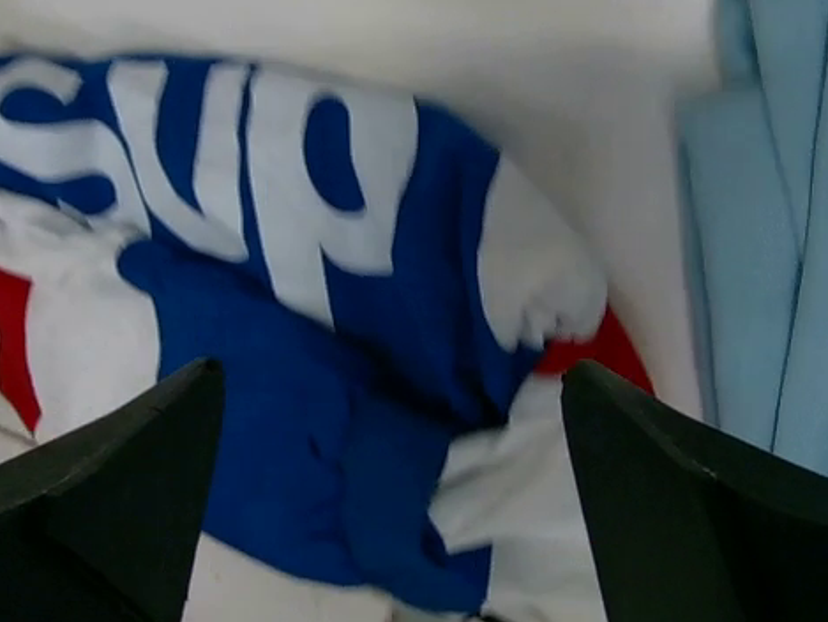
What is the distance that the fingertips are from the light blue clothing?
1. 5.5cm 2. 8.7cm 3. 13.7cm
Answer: 3. 13.7cm
